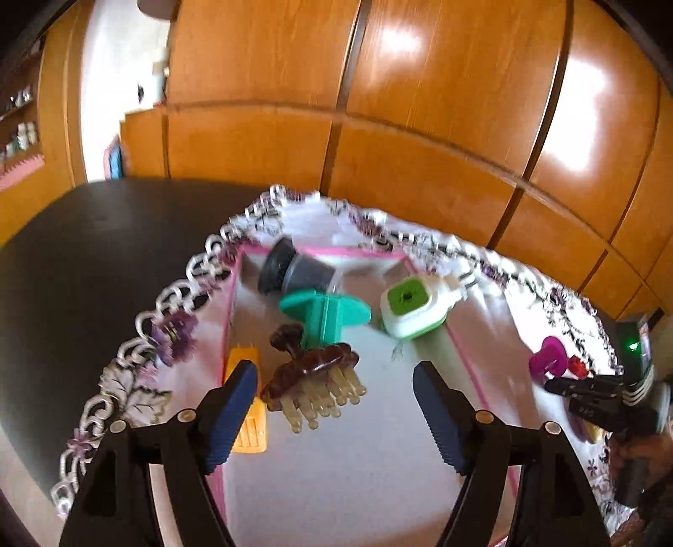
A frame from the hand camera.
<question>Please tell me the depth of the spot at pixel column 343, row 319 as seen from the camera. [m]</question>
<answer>0.205 metres</answer>
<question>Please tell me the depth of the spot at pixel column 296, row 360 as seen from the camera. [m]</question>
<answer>0.151 metres</answer>
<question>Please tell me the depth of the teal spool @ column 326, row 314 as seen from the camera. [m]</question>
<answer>0.197 metres</answer>
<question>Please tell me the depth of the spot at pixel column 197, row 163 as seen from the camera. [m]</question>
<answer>0.460 metres</answer>
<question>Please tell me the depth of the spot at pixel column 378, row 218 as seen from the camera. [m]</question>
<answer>0.433 metres</answer>
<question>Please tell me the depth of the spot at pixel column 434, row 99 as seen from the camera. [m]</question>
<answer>0.327 metres</answer>
